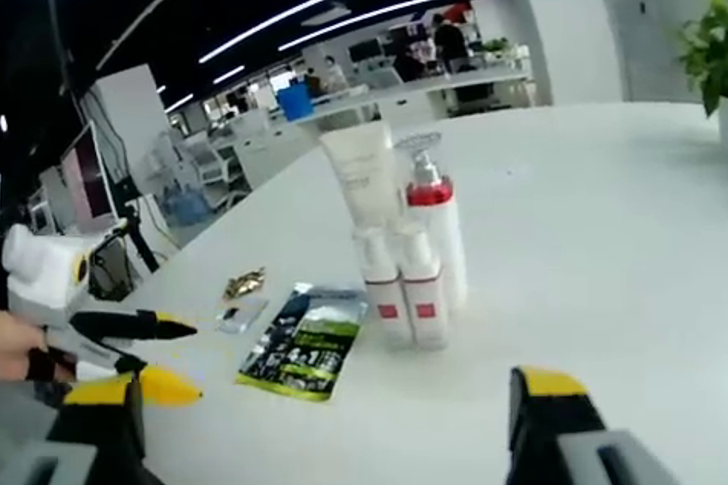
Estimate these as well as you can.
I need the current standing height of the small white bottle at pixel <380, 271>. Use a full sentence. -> In this pose, the height of the small white bottle at pixel <380, 271> is 117 millimeters.
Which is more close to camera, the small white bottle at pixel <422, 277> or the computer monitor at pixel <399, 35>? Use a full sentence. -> Between the small white bottle at pixel <422, 277> and the computer monitor at pixel <399, 35>, the one more in the foreground is the small white bottle.
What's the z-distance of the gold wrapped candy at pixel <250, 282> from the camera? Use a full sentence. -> The camera sees the gold wrapped candy at pixel <250, 282> at a depth of 471 millimeters.
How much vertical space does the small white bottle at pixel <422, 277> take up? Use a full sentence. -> The small white bottle at pixel <422, 277> stands 110 millimeters high.
